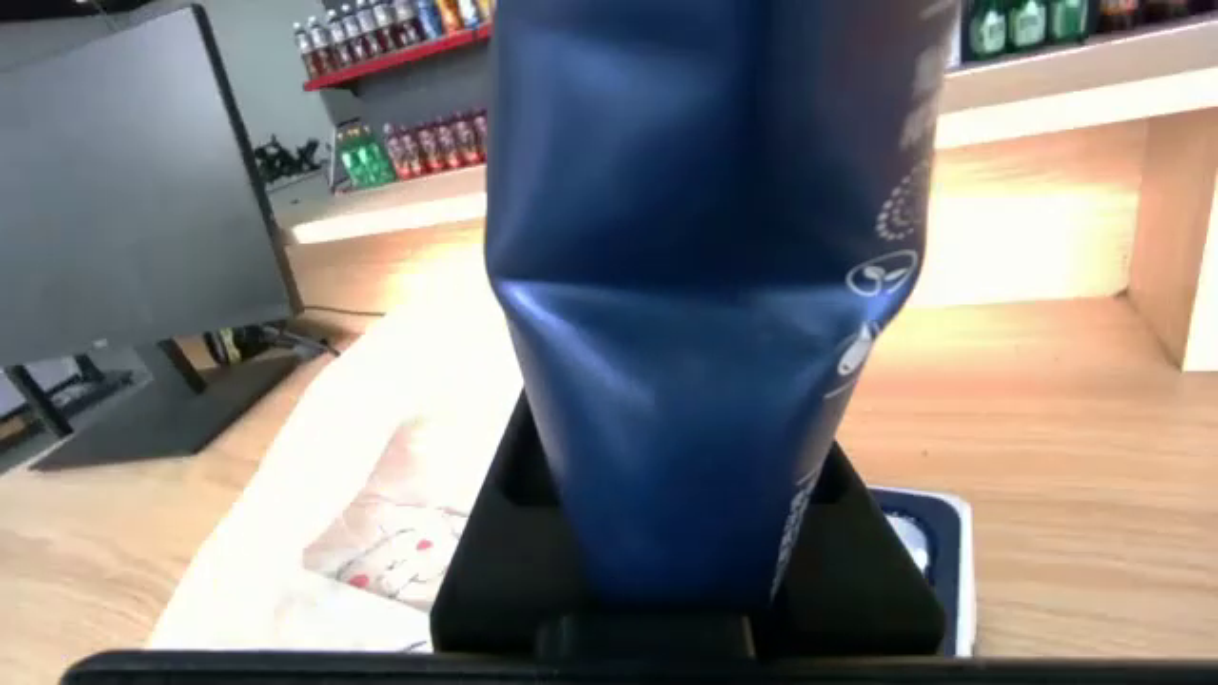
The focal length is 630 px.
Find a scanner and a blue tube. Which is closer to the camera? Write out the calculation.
Scanner: at (937, 535), depth ≈ 23.9 cm
Blue tube: at (707, 286), depth ≈ 5.0 cm
Compare the depths: 5.0 < 23.9
Answer: blue tube
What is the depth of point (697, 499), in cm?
5.9
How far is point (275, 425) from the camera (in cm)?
63.8
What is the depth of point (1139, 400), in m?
0.370
